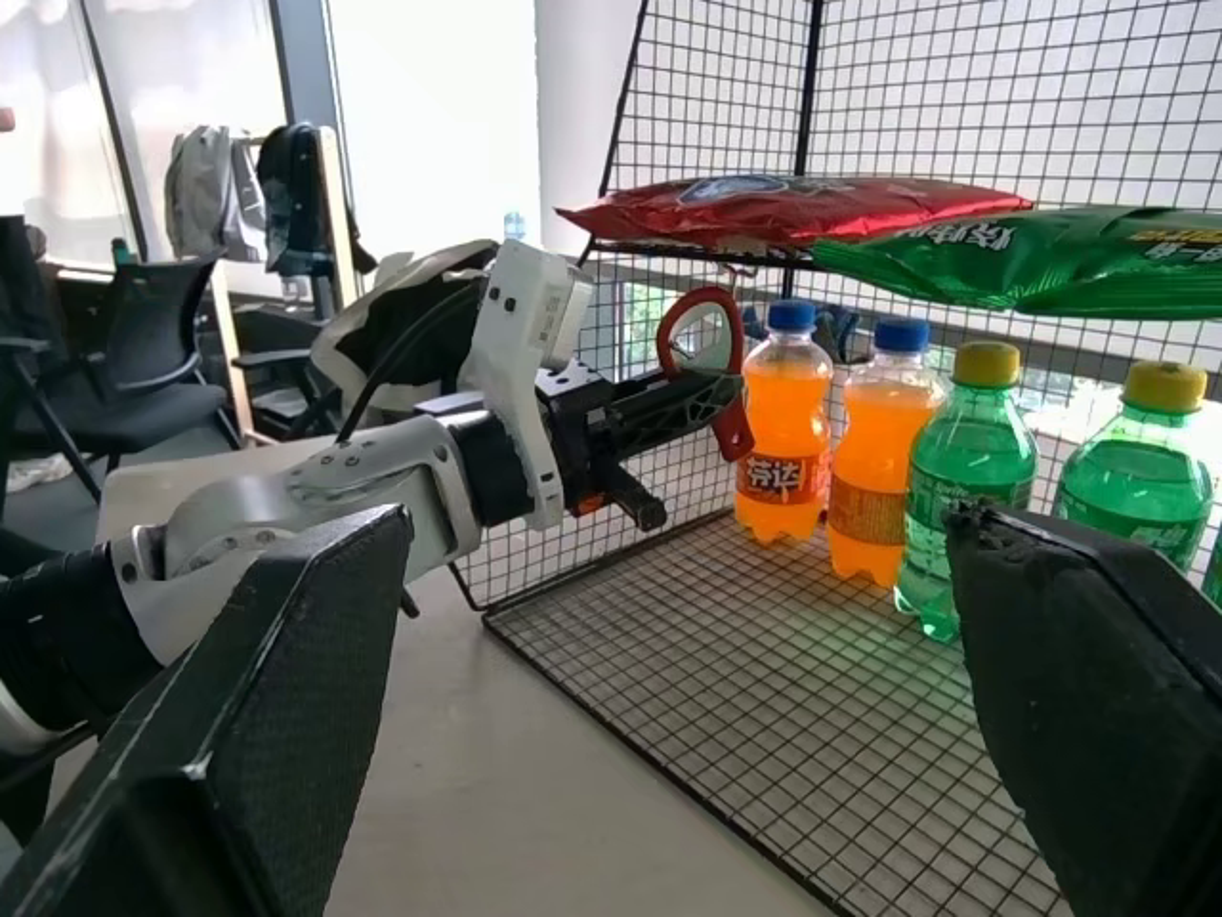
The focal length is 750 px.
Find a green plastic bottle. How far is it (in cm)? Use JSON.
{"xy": [974, 449], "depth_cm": 35.6}
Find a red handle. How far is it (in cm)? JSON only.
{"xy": [732, 428], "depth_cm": 40.1}
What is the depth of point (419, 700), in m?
0.361
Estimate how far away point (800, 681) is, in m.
0.366
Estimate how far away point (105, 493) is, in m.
0.595
